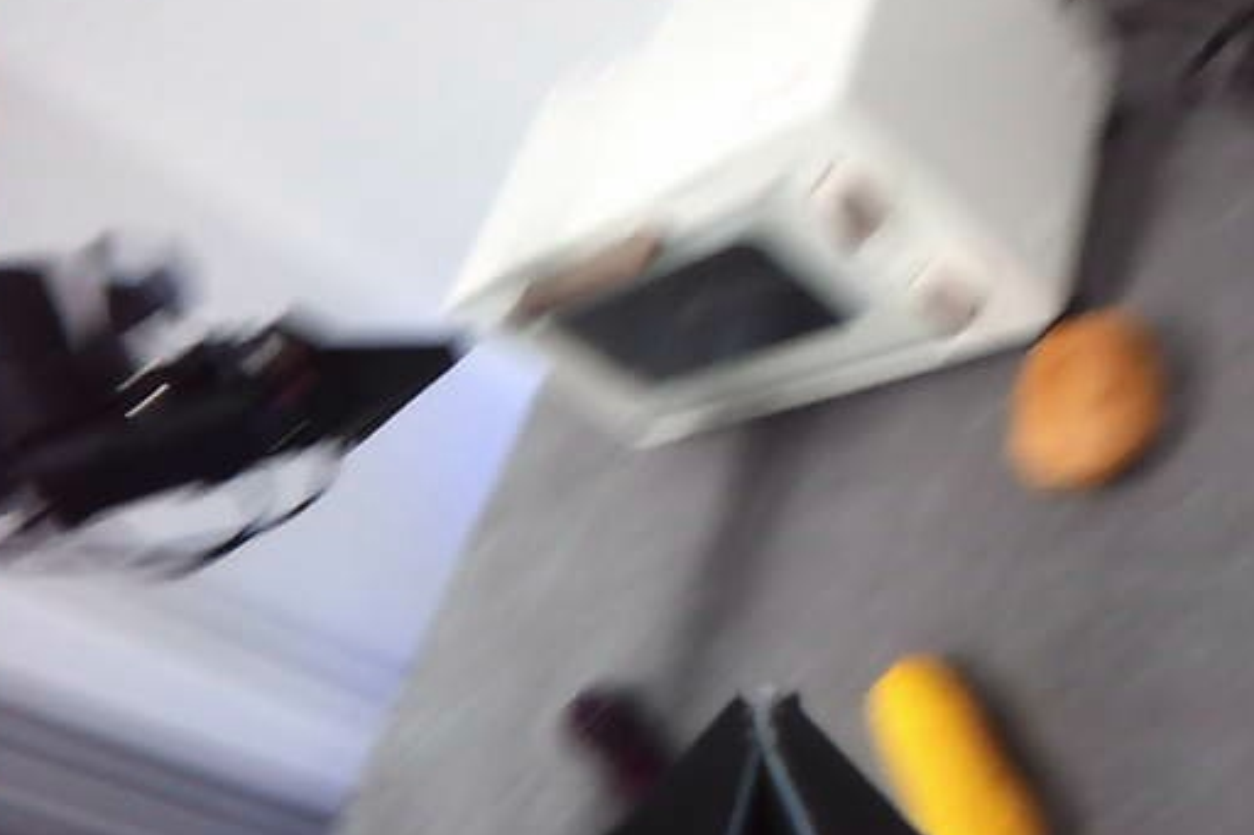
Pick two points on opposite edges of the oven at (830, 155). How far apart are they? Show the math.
Real span ~ 42.3 cm
Edges: (469, 252), (1103, 82)
Span in pixels = sqrt((1103 - 469)**2 + (252 - 82)**2) = 656 px
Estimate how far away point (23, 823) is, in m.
1.39
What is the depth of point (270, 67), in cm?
113.4
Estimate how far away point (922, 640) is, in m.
0.57
